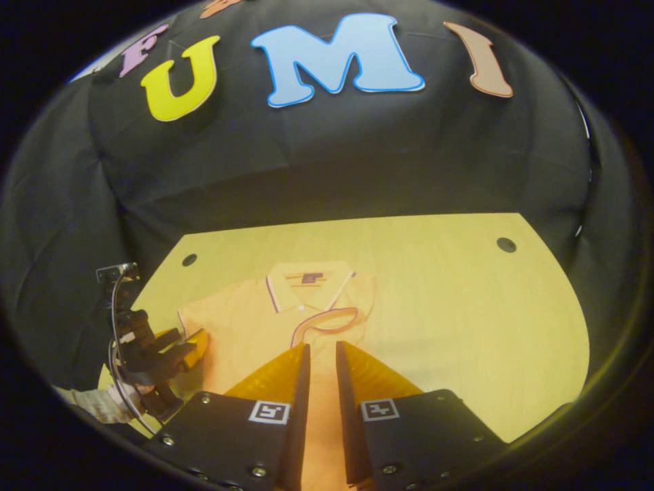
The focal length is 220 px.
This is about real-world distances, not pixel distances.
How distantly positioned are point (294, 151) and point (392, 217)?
316 millimetres

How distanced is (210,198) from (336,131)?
43.7cm

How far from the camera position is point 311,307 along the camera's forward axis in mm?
369

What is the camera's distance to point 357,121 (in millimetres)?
419

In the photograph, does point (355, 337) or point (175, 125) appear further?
point (175, 125)

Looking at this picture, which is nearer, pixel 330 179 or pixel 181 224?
pixel 330 179

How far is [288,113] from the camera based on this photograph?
42.6 centimetres

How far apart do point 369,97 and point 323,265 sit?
43.9 cm

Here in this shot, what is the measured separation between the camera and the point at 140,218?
0.698 metres

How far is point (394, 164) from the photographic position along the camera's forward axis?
47.6 cm

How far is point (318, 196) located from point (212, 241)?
1.189 feet

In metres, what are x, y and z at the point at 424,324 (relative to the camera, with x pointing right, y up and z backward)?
(0.151, -0.135, -0.293)

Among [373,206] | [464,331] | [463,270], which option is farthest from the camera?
[373,206]

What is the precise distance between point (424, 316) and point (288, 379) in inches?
10.86

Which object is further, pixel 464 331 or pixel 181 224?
pixel 181 224

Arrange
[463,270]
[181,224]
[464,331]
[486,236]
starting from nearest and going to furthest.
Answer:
[464,331], [463,270], [486,236], [181,224]

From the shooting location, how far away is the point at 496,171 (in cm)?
41.6

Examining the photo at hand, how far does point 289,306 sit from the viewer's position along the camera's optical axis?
378 mm

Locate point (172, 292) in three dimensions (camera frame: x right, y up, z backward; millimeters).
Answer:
(-386, -130, -436)

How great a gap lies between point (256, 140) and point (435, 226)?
1.677 ft

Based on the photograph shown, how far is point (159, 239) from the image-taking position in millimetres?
751

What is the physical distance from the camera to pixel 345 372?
0.343 feet

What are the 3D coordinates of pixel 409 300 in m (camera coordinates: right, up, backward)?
(0.138, -0.103, -0.336)
